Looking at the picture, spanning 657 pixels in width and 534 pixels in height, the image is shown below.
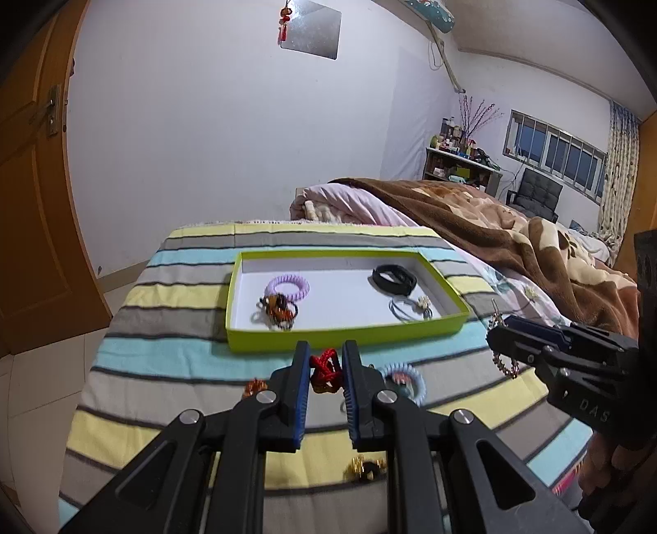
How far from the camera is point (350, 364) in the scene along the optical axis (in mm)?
99

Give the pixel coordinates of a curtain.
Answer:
(619,173)

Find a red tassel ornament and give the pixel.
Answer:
[283, 18]

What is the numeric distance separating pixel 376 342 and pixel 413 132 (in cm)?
224.7

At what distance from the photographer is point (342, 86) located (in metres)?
1.23

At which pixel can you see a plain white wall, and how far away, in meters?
(229, 135), 1.043 meters

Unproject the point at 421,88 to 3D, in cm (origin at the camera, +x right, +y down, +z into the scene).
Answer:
(85.1, -170.4, 161.1)

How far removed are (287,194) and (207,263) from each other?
1211mm

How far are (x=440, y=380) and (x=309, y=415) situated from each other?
13.8 centimetres

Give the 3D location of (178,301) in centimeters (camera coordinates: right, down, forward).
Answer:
(-18.3, 2.4, 28.0)

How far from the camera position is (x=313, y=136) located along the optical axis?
4.404 ft

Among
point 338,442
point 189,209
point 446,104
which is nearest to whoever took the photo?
point 338,442

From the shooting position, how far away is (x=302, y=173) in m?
1.44

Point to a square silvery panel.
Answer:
(313,26)

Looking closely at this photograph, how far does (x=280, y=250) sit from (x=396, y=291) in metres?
0.17

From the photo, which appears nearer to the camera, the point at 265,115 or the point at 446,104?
the point at 265,115

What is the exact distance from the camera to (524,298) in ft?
1.45

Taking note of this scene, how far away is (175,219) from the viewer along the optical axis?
3.600 ft

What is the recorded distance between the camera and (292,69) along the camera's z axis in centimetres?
100.3

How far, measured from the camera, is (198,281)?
32.0 cm

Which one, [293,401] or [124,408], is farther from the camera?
[124,408]

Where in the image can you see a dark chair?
(538, 195)
